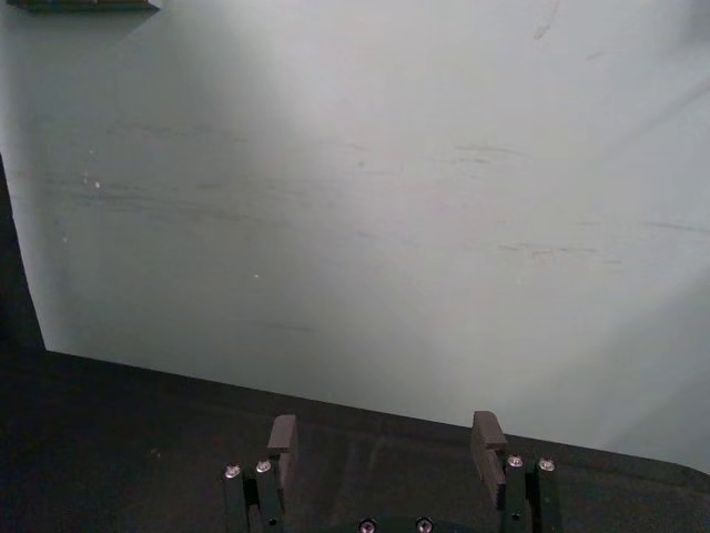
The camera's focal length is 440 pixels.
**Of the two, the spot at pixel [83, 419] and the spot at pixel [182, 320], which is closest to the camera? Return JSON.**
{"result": "spot at pixel [83, 419]"}

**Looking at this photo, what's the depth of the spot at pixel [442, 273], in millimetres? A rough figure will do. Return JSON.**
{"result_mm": 704}

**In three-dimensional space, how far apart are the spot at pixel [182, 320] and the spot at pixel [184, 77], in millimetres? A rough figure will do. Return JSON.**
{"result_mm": 433}

